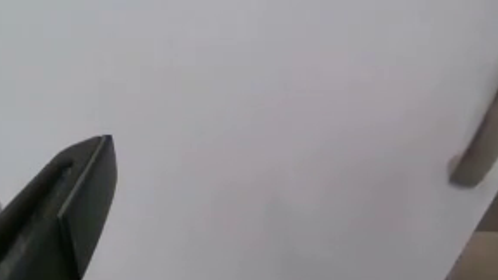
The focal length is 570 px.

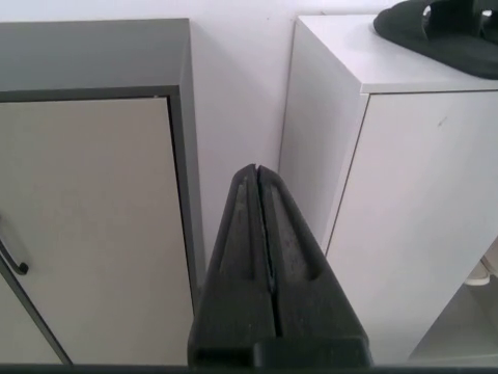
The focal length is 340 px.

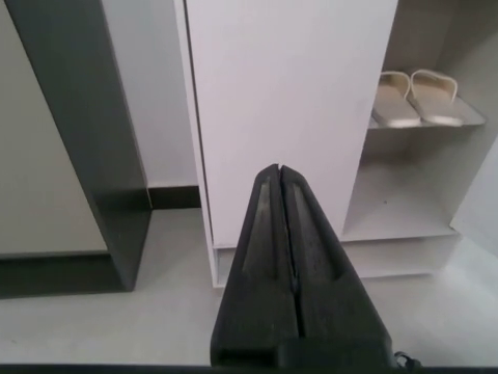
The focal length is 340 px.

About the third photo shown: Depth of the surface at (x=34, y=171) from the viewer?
438 mm

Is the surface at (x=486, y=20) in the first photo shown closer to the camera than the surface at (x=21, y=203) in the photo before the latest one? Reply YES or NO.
YES

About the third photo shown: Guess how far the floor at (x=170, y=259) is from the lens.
686 mm

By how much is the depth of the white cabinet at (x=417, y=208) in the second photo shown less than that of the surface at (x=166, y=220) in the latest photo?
398 mm

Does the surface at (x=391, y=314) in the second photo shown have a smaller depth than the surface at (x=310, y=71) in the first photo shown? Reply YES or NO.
NO

